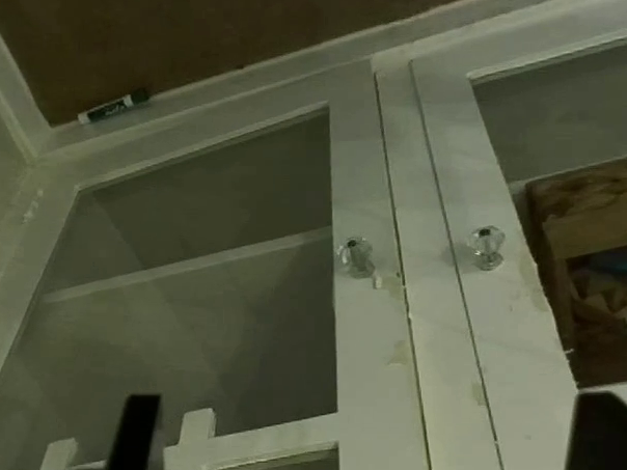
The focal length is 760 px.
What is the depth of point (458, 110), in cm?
85.6
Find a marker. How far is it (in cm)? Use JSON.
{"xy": [137, 99], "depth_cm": 112.5}
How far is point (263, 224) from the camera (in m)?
0.981
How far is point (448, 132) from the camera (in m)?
0.829
